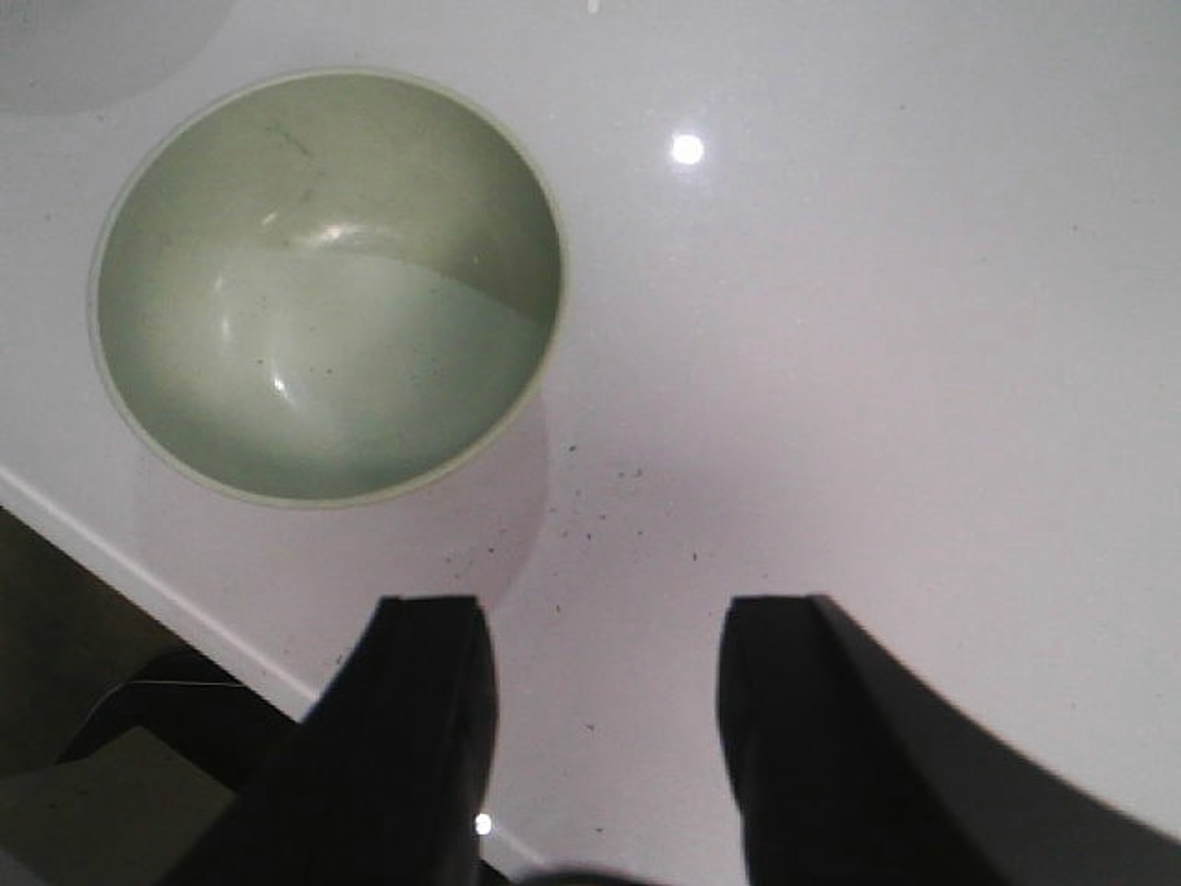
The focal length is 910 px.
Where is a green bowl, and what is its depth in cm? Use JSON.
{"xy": [325, 294], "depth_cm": 30.5}
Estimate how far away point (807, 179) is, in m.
0.333
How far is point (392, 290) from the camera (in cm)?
30.7
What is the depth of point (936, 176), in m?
0.334
